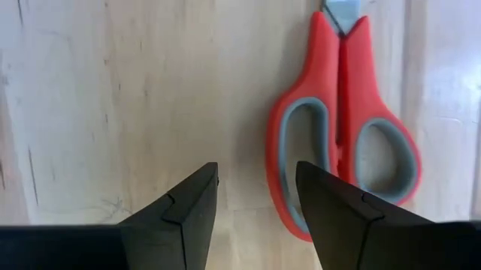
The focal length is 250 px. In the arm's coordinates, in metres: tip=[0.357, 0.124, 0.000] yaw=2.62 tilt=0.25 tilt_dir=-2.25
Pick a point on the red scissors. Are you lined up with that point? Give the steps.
Red scissors: pixel (343, 127)
Where the gripper would land: (262, 173)
Gap right in the picture ≈ 0.038 m
Gap up in the picture ≈ 0.021 m
Picture right, in the arm's axes = (cos(yaw), sin(yaw)) = (cos(2.62), sin(2.62)) = (-0.867, 0.498)
Picture up, in the arm's axes = (-sin(yaw), cos(yaw)) = (-0.498, -0.867)
Move = gap right × picture right + gap up × picture up = 0.038 × (-0.867, 0.498) + 0.021 × (-0.498, -0.867) = (-0.043, 0.001) m
Target = tip + move = (0.357, 0.124) + (-0.043, 0.001) = (0.314, 0.125) m
Distance to move = √((-0.043)² + 0.001²) = 0.043 m
Lined up (within 0.02 m)? 0.043 ≥ 0.02, so no
